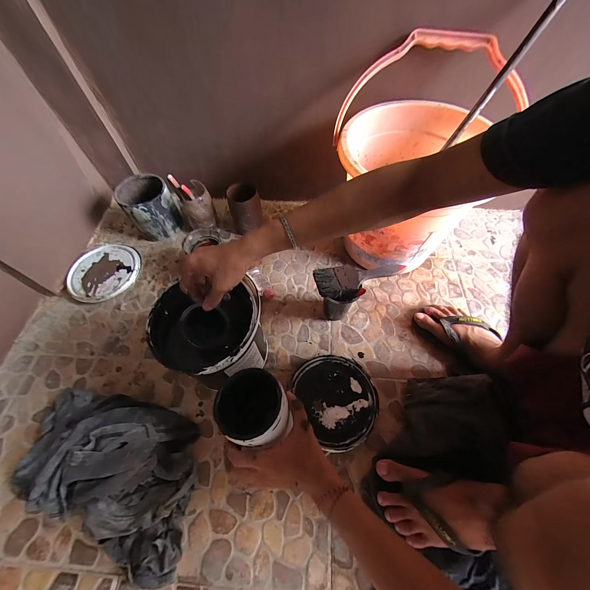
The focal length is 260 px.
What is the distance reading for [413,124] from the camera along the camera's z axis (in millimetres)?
577

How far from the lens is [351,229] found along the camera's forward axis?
14.02 inches

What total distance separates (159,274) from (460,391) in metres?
0.733

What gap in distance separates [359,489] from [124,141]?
0.972m

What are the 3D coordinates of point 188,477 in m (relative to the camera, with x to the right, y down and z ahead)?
(-0.175, 0.299, 0.423)

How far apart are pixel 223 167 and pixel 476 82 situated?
0.607m

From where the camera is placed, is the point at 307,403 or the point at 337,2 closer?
the point at 337,2

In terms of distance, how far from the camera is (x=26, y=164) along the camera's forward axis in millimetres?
591

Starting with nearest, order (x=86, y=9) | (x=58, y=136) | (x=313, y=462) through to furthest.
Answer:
(x=313, y=462)
(x=86, y=9)
(x=58, y=136)

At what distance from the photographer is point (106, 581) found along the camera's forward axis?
400mm

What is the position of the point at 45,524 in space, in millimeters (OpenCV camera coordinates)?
(-421, 387, 436)

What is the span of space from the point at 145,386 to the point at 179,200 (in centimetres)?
45.6

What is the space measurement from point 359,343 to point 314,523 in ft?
1.086

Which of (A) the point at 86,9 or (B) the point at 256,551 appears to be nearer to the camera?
(B) the point at 256,551

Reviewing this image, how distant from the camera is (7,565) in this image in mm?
409

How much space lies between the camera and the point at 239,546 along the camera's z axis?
1.364 ft

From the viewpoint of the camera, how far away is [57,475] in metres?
0.405

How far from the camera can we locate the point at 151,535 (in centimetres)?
40.8

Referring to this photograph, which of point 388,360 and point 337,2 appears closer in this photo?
point 337,2

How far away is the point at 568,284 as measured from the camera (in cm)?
25.1

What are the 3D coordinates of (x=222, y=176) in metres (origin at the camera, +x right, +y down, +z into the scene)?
(-0.217, -0.352, 0.769)

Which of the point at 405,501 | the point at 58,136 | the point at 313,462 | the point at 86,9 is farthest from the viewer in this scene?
the point at 58,136

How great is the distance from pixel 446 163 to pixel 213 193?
28.03 inches
